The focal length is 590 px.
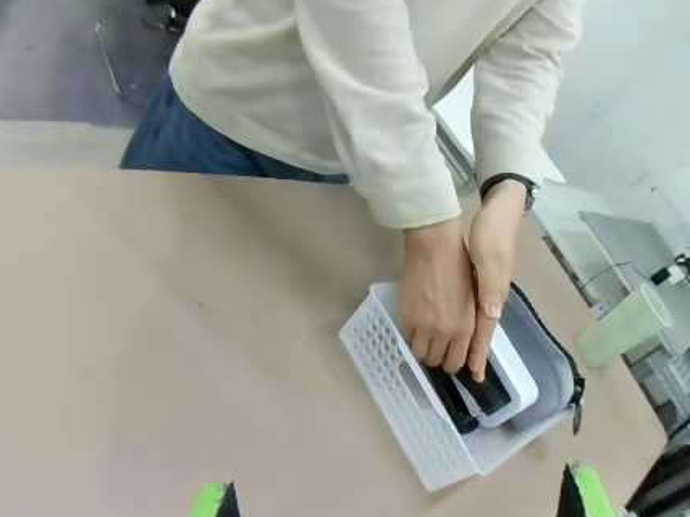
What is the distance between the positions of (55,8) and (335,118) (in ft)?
7.40

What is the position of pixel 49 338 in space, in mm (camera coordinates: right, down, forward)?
(-228, 58, 409)

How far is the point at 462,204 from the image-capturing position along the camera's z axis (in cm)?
104.8

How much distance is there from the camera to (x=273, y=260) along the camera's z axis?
0.63 m

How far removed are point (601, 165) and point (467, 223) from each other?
8.204 ft

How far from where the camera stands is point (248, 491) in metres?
0.43

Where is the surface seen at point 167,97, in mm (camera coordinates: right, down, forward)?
(-238, -219, 748)

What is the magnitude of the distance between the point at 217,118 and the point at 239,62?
0.08 m

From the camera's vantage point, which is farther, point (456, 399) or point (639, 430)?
point (639, 430)

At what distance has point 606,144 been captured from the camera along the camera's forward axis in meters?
3.06

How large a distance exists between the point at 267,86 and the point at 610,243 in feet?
6.13

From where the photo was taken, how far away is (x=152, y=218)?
0.56 meters

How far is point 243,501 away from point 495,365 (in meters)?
0.34

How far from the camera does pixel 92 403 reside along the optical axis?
400 mm

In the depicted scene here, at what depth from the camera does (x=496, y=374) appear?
2.119ft

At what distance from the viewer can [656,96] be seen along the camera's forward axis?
9.229 ft

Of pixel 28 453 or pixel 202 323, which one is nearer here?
pixel 28 453

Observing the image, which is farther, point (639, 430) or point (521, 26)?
point (639, 430)

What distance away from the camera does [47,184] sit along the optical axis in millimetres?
500

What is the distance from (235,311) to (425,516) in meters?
0.27

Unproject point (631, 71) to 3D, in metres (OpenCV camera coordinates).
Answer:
(1.555, -1.054, 2.854)

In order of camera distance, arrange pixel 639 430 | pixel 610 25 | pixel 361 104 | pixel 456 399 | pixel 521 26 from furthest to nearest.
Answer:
1. pixel 610 25
2. pixel 639 430
3. pixel 521 26
4. pixel 456 399
5. pixel 361 104

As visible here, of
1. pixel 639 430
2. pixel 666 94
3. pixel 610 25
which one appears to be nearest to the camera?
pixel 639 430
